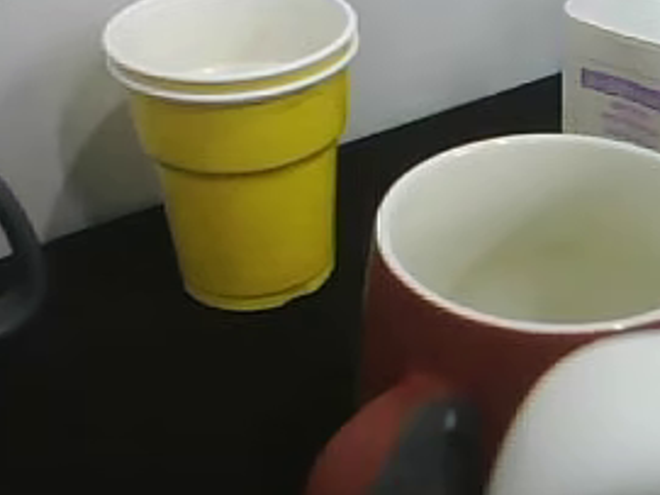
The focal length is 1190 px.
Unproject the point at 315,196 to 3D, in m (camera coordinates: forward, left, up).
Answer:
(0.353, 0.004, 0.015)

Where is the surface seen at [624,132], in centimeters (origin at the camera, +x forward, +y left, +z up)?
(31.7, -8.0, 3.1)

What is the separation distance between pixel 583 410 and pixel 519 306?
8.22 inches

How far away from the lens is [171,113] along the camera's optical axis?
328 millimetres

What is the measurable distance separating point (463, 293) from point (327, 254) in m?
0.10

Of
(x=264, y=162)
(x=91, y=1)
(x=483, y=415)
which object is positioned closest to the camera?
(x=483, y=415)

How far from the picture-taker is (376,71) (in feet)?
1.48

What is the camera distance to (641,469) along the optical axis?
0.245ft

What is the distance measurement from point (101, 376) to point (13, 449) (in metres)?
0.03

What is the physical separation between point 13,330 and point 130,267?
2.22 inches

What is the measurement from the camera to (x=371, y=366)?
24.7cm

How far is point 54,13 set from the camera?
38.3 cm

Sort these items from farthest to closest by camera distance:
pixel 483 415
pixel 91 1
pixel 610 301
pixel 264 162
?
pixel 91 1 > pixel 264 162 > pixel 610 301 > pixel 483 415

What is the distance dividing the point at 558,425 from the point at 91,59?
336mm

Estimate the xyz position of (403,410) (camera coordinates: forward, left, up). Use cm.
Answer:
(22.3, -1.4, -3.0)

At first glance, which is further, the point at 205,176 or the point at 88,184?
the point at 88,184

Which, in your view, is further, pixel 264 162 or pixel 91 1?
pixel 91 1

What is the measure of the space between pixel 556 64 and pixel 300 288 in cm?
19.0

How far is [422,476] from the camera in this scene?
0.10 meters

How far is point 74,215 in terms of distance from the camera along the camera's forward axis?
0.41 meters

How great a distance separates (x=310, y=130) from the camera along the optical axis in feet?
1.10

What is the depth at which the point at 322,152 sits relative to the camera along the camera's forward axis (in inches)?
13.63
